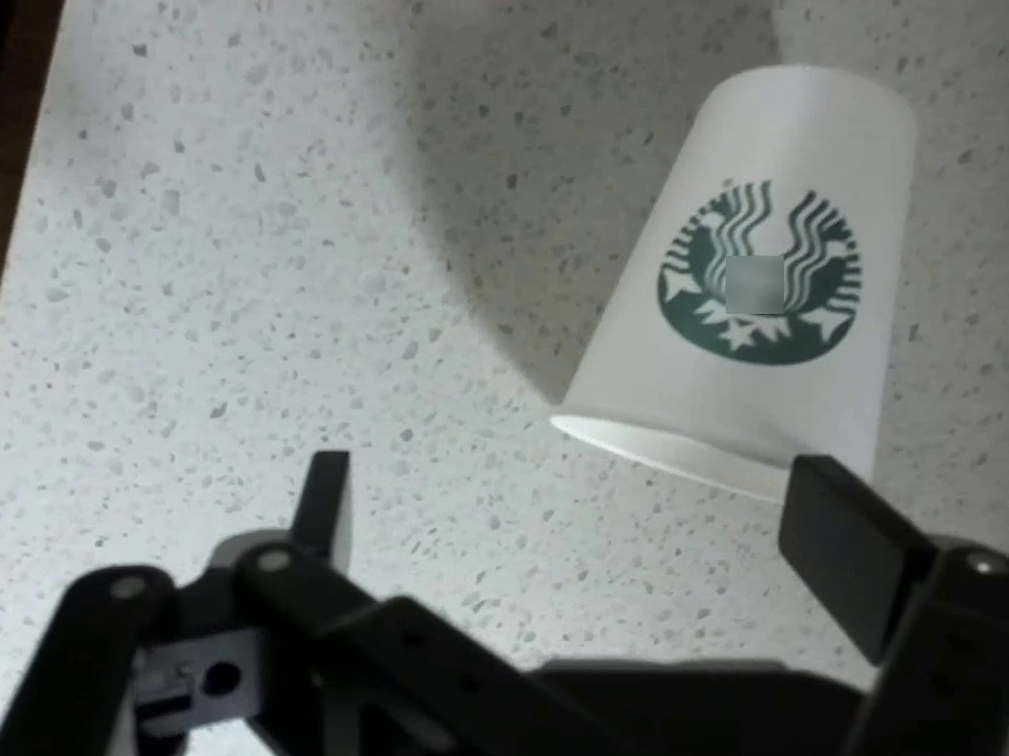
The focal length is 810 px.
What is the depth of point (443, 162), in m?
0.21
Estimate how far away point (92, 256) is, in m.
0.20
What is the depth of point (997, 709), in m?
0.08
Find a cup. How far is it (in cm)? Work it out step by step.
Position in the image: (754, 280)
Edge pixels: (641, 236), (892, 313)
Apparent span = √((892 − 641)² + (313 − 236)²) = 263 px
True span ≈ 5.6 cm
Distance from the camera = focal length × true span / apparent span = 810 × 5.6 / 263 = 17.2 cm
